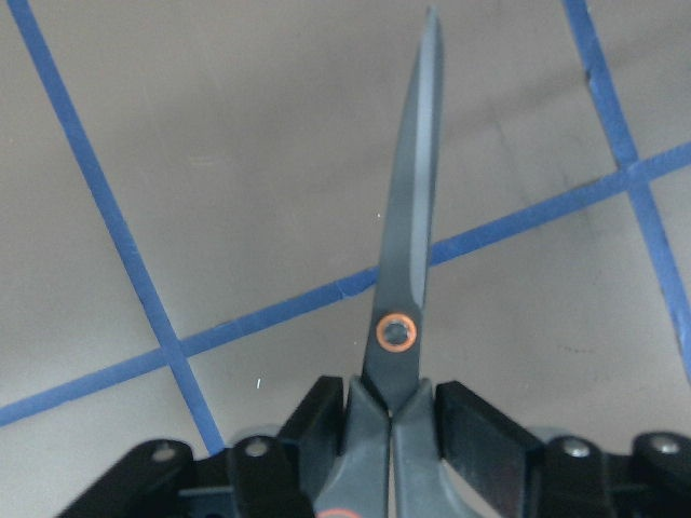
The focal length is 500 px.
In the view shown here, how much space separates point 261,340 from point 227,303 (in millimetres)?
26

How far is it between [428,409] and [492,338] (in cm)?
12.7

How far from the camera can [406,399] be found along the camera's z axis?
133mm

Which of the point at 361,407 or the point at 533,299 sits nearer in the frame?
the point at 361,407

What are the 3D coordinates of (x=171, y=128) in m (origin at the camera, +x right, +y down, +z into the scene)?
(-0.088, -0.064, 0.246)

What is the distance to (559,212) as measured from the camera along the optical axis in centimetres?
23.9

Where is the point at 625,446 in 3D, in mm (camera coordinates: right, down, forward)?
(138, 94, 249)

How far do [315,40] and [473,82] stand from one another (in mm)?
78

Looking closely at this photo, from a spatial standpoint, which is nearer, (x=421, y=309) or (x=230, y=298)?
(x=421, y=309)

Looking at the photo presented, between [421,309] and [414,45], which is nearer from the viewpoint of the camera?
[421,309]

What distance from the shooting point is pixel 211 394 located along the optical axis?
0.260 metres

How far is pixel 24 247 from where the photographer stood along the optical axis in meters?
0.256

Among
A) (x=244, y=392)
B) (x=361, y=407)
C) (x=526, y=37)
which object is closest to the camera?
(x=361, y=407)

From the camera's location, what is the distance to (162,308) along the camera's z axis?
0.838ft

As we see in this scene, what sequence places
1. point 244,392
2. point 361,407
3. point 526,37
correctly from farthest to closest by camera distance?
point 244,392, point 526,37, point 361,407

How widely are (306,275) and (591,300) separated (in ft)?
0.459

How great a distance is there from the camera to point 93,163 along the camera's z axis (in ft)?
0.820

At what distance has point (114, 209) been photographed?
0.252 m

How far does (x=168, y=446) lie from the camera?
0.103 meters

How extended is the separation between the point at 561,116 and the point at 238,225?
0.164 m

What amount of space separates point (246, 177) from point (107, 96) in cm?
8.0

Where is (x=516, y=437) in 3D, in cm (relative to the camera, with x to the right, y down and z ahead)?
(3.5, 3.8, 10.5)

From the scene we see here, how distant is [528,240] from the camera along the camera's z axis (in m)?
0.242
